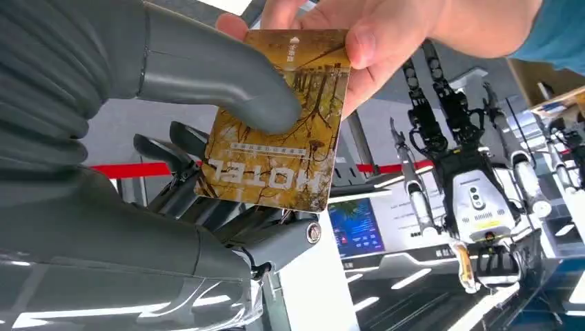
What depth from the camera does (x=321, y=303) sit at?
3.266 m

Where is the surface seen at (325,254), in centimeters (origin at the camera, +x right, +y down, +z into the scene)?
(38.0, 102.9, 352.8)

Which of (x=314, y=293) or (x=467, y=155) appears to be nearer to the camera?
(x=467, y=155)

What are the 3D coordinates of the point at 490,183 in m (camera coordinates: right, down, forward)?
(1.087, 0.088, 1.628)

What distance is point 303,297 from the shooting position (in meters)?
3.161

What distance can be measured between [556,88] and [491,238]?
40.37 inches

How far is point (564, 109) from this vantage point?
6.168 feet

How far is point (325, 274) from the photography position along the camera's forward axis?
342.9 cm

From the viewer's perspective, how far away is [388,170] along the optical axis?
1.900 metres

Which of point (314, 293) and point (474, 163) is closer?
point (474, 163)

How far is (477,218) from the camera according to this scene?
161.7cm

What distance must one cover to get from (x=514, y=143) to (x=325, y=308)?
2.492 meters

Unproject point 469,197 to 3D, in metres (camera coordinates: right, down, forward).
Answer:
(0.979, 0.165, 1.647)

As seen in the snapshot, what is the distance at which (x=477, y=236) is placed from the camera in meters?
1.632

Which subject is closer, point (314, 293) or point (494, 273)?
point (494, 273)

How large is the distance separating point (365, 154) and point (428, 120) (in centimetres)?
49.7

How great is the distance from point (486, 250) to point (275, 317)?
2272 millimetres

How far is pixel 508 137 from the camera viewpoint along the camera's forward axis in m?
1.685

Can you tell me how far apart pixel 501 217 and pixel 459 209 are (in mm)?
199

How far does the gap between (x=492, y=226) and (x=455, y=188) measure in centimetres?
26.6

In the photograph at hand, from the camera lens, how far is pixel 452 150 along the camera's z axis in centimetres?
177.2
